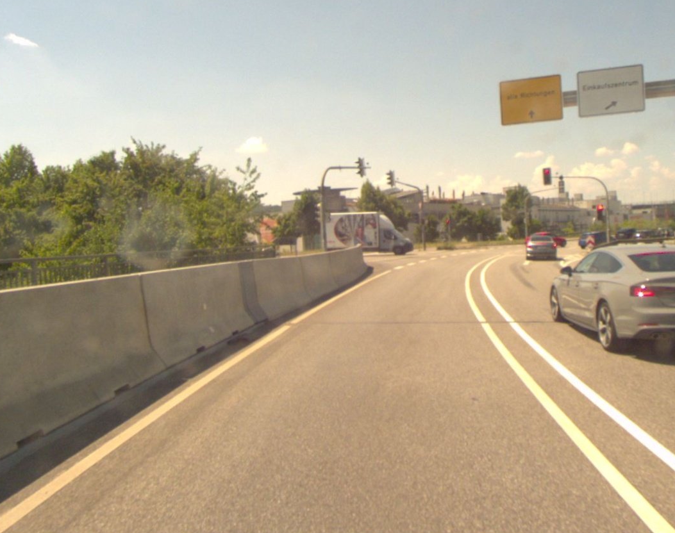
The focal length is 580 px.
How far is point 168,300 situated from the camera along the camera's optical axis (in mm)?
7560

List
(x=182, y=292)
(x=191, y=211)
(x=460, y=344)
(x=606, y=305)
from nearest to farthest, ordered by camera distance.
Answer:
(x=606, y=305), (x=182, y=292), (x=460, y=344), (x=191, y=211)

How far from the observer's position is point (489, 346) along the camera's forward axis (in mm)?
8320

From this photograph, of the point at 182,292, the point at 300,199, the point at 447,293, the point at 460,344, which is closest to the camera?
the point at 182,292

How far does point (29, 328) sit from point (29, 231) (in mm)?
34421

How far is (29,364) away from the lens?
489 cm

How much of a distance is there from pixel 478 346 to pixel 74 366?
5.27 m

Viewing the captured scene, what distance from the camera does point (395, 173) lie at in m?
46.3

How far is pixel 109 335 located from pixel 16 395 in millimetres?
1461

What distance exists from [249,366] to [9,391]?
3644 millimetres

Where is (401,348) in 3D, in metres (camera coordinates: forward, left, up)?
(9.07, -1.03, -1.26)

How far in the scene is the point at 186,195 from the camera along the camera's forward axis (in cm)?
2581

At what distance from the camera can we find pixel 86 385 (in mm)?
5621

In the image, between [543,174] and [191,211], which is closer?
[191,211]

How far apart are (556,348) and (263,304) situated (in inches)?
224

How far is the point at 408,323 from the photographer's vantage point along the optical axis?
34.2 feet

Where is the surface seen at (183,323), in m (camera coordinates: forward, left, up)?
(7.92, 2.01, -0.74)

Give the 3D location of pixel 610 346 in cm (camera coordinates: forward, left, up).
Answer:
(812, -392, -113)

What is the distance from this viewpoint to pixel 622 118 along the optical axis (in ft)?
78.8

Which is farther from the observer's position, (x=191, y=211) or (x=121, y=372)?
(x=191, y=211)

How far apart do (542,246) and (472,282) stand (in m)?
15.0

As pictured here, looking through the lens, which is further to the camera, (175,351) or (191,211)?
(191,211)

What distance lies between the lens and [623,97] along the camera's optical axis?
78.5 ft
